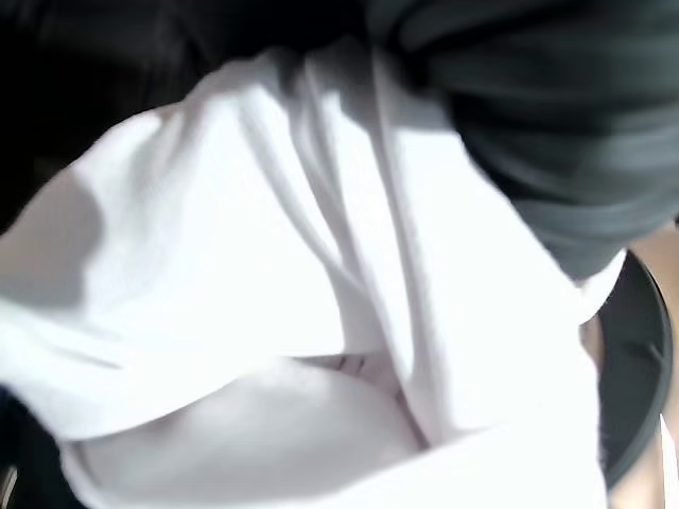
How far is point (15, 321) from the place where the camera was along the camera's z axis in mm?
72

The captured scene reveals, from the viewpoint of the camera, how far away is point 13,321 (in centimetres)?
7.2

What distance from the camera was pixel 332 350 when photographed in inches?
3.03

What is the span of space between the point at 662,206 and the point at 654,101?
0.029 m

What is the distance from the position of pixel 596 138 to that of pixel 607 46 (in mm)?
17

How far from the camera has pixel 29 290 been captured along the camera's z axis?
76mm

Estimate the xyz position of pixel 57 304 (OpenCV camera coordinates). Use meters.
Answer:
(-0.064, 0.007, 0.073)

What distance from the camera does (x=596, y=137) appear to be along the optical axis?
0.060 m

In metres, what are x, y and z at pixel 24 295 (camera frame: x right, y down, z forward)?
(-0.074, 0.005, 0.076)

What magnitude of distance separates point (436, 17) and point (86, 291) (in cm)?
8.8

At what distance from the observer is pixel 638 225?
7.6 centimetres

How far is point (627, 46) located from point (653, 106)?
1.8 cm

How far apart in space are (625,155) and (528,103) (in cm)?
2.2

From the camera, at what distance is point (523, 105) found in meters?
0.060

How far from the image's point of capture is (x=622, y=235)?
0.254ft

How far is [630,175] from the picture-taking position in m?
0.066

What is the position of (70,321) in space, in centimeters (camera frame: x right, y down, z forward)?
(-6.0, 1.0, 7.2)
